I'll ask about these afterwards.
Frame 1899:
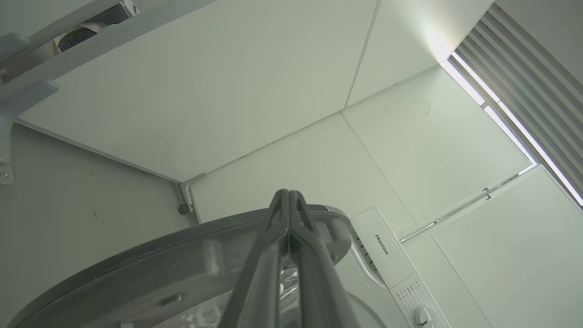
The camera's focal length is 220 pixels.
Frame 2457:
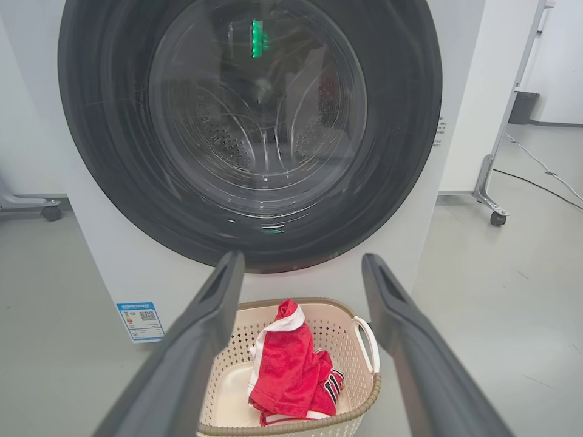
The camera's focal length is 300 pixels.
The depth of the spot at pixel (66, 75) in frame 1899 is 0.51 m.
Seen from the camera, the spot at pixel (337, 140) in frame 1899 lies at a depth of 1.32 m.
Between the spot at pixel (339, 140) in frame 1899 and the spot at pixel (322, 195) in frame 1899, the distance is 0.34 m.
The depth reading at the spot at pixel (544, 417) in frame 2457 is 0.47 m.
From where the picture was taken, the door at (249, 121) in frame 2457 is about 0.45 m away.
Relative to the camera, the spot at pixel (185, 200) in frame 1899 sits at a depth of 1.37 m.
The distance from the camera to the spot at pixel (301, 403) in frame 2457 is 0.43 m.
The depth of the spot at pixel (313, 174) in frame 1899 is 1.30 m.
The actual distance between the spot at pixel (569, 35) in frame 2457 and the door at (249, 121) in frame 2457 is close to 3.66 m.
